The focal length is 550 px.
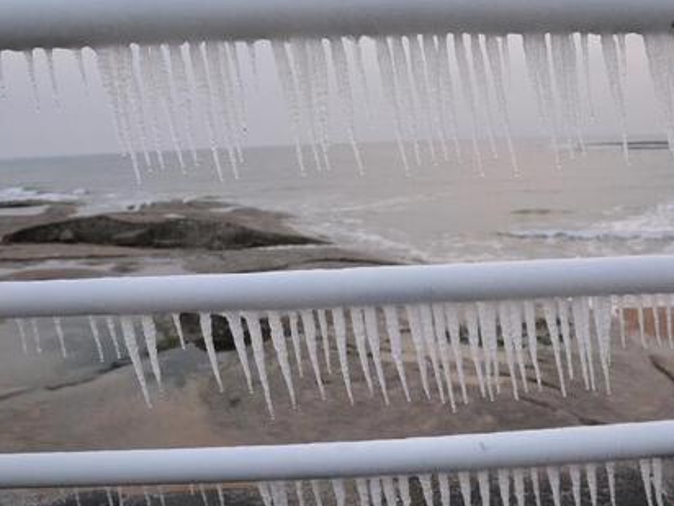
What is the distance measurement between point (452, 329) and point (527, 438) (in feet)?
0.86

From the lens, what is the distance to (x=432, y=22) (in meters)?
0.50

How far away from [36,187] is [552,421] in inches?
1309

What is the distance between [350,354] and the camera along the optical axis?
166 inches

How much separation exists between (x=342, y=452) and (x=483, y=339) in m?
0.33

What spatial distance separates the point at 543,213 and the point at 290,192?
1190 centimetres

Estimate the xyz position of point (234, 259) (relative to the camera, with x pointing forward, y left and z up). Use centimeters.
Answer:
(894, 163, -10)

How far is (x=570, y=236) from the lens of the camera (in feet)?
34.4

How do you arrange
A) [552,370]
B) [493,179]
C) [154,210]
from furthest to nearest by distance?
[493,179] → [154,210] → [552,370]

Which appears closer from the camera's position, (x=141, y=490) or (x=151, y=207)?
(x=141, y=490)

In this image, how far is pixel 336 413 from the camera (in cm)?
311

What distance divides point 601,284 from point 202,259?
28.1ft

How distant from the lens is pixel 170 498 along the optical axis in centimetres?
192

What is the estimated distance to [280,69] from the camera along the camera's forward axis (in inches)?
22.2

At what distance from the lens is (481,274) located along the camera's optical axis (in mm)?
821

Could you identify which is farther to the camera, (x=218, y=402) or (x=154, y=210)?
(x=154, y=210)

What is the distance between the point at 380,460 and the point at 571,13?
30.8 inches

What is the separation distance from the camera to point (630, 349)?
159 inches

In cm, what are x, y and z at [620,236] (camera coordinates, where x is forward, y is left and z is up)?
(1014, -545, 31)

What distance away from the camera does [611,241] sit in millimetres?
9818

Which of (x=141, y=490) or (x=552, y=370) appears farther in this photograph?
(x=552, y=370)

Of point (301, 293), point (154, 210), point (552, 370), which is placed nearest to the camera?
point (301, 293)

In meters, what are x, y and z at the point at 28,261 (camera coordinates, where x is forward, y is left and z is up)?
(9.36, 5.05, -0.13)
